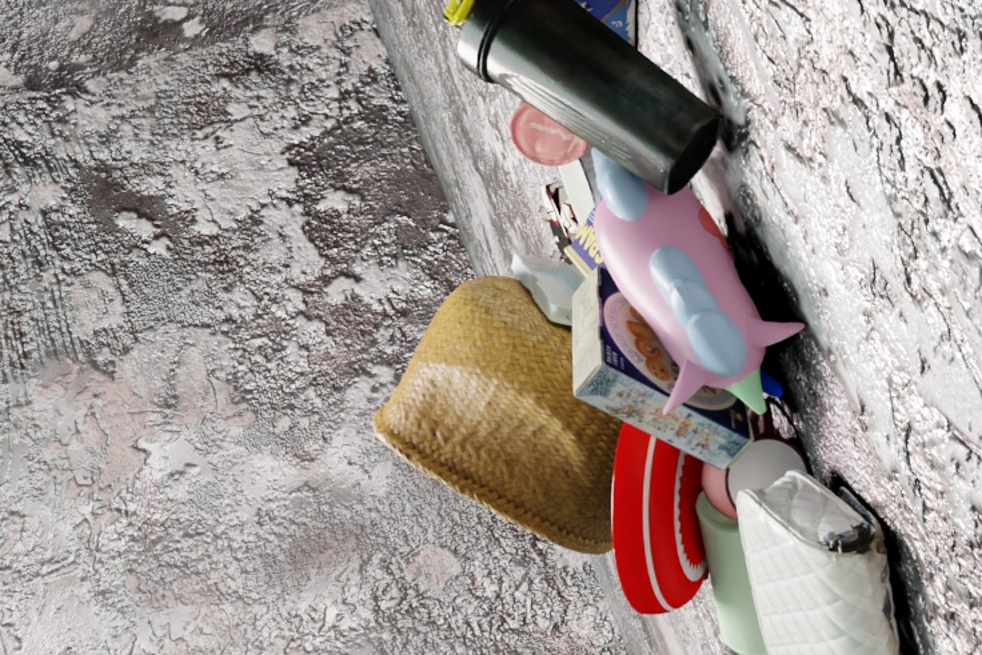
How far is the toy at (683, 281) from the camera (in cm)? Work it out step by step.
Endpoints: (592, 148), (692, 396)
True span ≈ 20.5 cm
Span in pixels = √((692 - 592)² + (396 - 148)²) = 267 px
Focal length ≈ 1220 px
Distance from the camera = focal length × true span / span in pixels = 1220 × 20.5 / 267 = 93.7 cm
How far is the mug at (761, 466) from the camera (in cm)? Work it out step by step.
Endpoints: (708, 502), (794, 445)
True span ≈ 8.6 cm
Span in pixels = √((794 - 708)² + (502 - 445)²) = 103 px
Distance from the camera = focal length × true span / span in pixels = 1220 × 8.6 / 103 = 101.9 cm
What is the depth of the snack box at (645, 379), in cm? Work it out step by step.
Endpoints: (572, 297), (736, 457)
True span ≈ 18.6 cm
Span in pixels = √((736 - 572)² + (457 - 297)²) = 229 px
Distance from the camera = focal length × true span / span in pixels = 1220 × 18.6 / 229 = 99.1 cm
